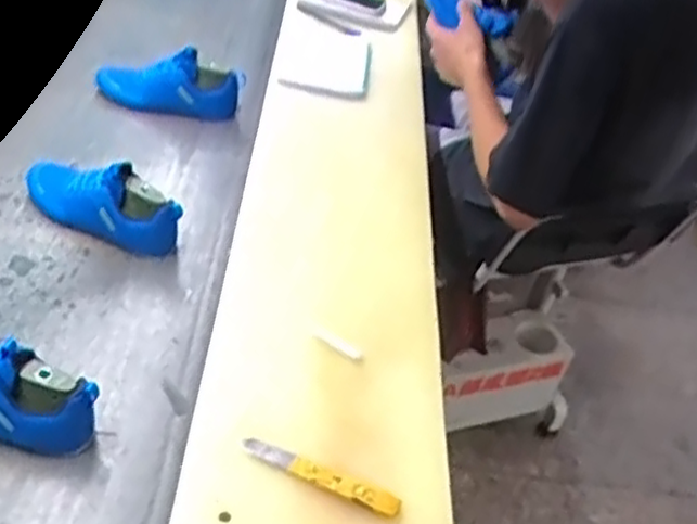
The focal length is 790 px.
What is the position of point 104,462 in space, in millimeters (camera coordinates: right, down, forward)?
(-260, 214, 844)

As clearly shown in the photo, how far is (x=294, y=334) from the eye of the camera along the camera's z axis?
935mm

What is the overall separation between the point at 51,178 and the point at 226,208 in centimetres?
25.9

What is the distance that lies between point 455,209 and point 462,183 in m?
0.061

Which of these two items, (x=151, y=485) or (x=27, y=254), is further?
(x=27, y=254)

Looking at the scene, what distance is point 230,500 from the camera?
2.491ft

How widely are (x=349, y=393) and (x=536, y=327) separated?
102.0 centimetres

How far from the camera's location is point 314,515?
0.766m

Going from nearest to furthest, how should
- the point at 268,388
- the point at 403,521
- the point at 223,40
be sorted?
the point at 403,521, the point at 268,388, the point at 223,40

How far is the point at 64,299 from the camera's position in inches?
39.69

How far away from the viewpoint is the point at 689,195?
4.514 ft

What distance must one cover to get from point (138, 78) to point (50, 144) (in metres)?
0.197

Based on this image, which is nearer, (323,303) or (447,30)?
(323,303)

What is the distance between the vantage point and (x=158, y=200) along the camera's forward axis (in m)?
1.076

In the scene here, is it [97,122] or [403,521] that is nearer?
[403,521]

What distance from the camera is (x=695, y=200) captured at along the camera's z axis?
1.396 m

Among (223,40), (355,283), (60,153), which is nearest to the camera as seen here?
(355,283)

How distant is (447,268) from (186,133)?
51.6 centimetres

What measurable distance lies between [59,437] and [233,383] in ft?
0.612

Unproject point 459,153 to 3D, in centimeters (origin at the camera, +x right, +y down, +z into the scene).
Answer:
(17.4, -17.1, 124.9)

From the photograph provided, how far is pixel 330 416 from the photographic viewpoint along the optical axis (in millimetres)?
872

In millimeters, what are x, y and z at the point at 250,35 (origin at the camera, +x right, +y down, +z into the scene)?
(-190, -441, 1539)

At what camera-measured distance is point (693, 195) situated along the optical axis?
1379 mm
